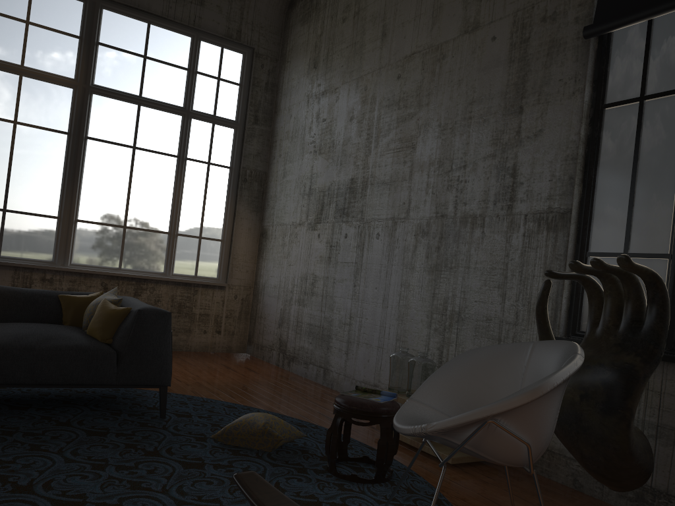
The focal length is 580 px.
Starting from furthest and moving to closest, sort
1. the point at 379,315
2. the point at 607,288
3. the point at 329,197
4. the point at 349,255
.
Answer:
the point at 329,197, the point at 349,255, the point at 379,315, the point at 607,288

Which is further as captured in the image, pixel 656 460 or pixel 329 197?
pixel 329 197

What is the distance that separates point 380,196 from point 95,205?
3706 mm

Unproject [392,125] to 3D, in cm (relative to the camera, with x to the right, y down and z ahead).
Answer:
(56, -150, 599)

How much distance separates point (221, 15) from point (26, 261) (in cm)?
414

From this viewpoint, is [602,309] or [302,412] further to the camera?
[302,412]

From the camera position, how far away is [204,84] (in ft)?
26.3

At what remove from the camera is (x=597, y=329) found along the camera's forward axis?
3366mm

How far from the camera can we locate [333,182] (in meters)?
6.87

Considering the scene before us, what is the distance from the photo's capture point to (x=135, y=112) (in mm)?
7537

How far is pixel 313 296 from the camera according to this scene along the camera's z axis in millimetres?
6984

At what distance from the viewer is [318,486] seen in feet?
11.0

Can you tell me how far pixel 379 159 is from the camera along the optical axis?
6125 millimetres

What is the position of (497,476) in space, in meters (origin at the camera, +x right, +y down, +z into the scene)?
(1.08, 1.38, 3.93)

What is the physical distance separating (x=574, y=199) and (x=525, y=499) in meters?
2.04

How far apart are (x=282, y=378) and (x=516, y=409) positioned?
4.65 m

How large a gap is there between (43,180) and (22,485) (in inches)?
199

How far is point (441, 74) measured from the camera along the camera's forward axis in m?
5.42

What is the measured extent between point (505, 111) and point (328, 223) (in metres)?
2.70

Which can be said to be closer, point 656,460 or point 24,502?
point 24,502

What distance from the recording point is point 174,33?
7751 millimetres

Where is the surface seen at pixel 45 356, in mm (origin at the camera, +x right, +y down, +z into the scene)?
(-2001, 577, 3998)

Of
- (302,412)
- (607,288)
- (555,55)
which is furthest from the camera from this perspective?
(302,412)
